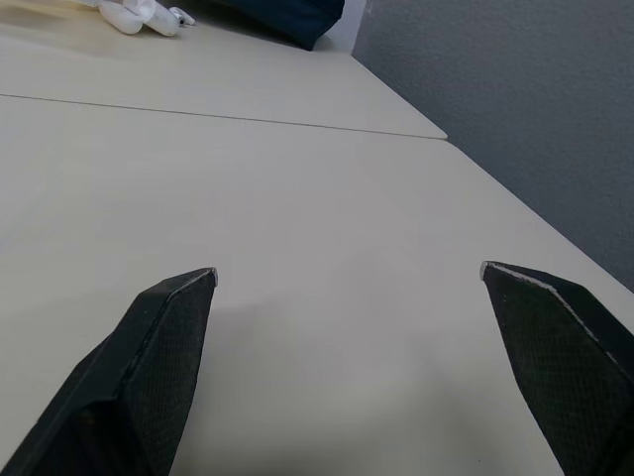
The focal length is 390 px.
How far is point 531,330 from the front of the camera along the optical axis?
0.262 feet

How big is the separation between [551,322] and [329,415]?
64mm

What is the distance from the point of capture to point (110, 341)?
0.065m

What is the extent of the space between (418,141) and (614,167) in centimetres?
19.9

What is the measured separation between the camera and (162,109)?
243mm

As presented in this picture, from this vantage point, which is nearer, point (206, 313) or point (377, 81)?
point (206, 313)

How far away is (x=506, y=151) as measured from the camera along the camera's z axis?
453mm

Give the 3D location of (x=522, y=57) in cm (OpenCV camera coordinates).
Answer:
(22.6, -20.3, 42.0)

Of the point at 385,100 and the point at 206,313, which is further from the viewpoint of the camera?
the point at 385,100

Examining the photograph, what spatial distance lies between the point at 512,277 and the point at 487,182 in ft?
0.800

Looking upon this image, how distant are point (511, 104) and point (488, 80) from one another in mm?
44

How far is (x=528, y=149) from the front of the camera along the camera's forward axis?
0.432 m

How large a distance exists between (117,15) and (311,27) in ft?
0.725

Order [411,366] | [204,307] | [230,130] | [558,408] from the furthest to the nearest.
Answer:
[230,130], [411,366], [204,307], [558,408]

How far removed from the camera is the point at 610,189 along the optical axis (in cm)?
37.3

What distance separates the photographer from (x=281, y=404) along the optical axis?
0.346ft

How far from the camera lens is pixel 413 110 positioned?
42.0cm

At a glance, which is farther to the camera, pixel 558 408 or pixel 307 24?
pixel 307 24

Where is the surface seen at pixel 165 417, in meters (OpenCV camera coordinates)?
(-0.028, 0.032, 0.068)

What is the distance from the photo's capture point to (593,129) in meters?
0.374

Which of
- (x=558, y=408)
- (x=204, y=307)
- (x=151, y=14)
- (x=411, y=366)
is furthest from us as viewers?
(x=151, y=14)

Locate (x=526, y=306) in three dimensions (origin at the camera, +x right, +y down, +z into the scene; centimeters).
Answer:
(4.5, 1.5, 8.2)

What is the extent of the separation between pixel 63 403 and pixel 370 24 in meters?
0.694
